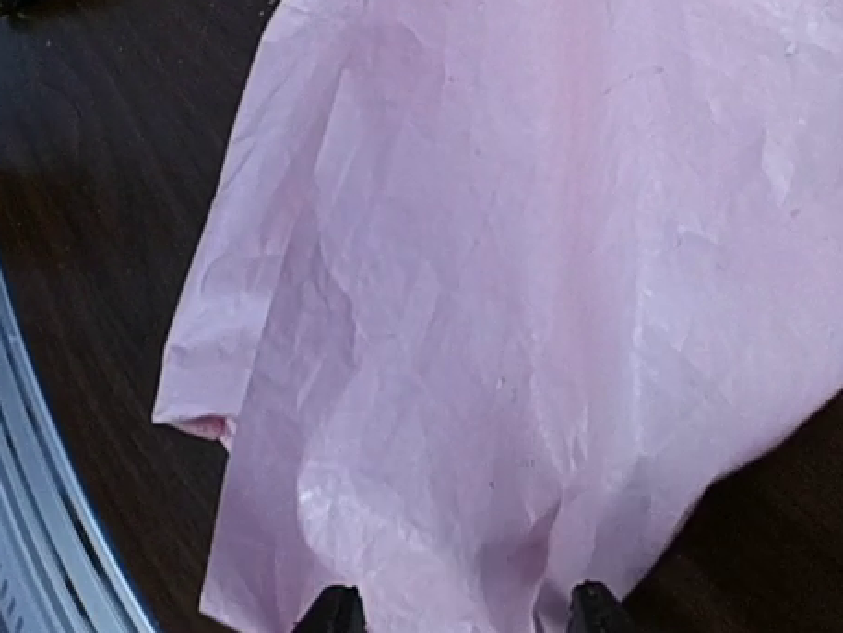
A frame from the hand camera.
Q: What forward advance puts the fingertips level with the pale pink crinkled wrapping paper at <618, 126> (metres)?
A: 0.055 metres
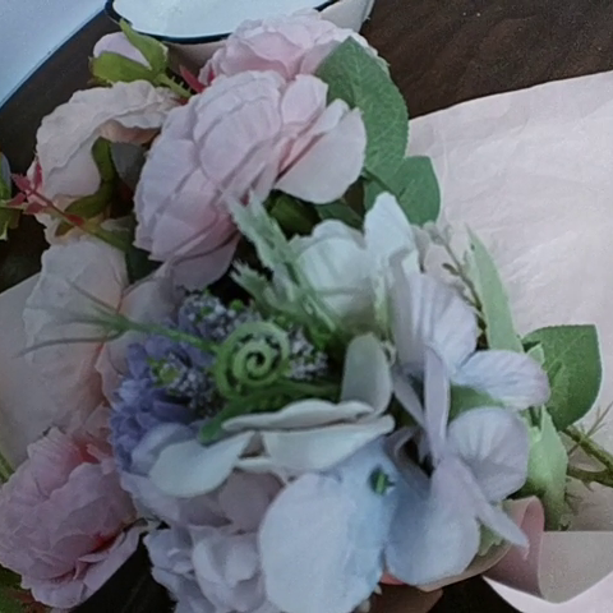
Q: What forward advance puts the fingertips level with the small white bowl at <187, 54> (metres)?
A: 0.116 metres
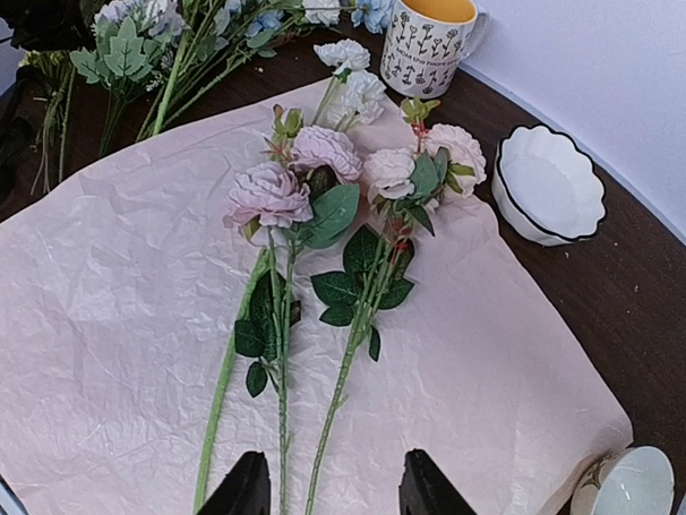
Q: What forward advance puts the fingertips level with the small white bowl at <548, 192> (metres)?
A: 0.314 metres
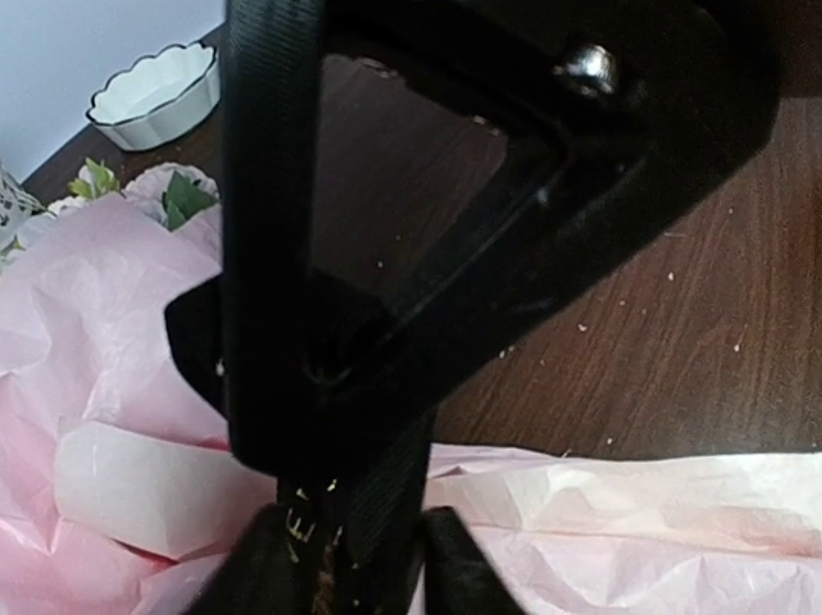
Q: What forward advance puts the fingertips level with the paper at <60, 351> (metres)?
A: 0.062 metres
